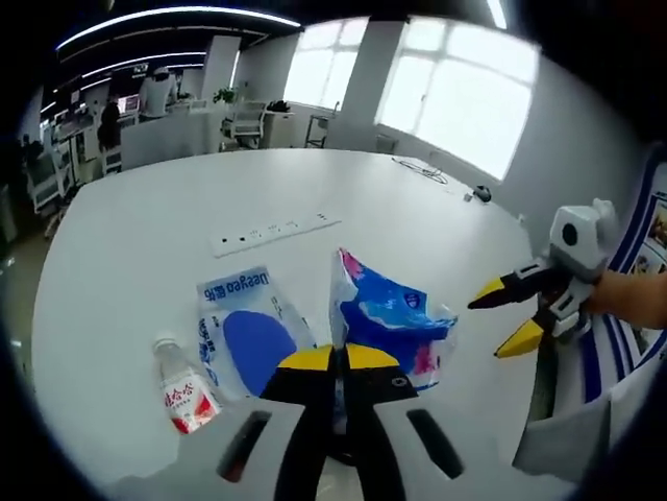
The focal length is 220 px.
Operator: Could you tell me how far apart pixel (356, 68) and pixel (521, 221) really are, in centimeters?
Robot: Just about 284.4 cm.
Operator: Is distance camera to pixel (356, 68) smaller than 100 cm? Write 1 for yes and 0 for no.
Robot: 0
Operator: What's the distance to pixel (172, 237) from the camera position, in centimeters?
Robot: About 31.9 cm from the camera.
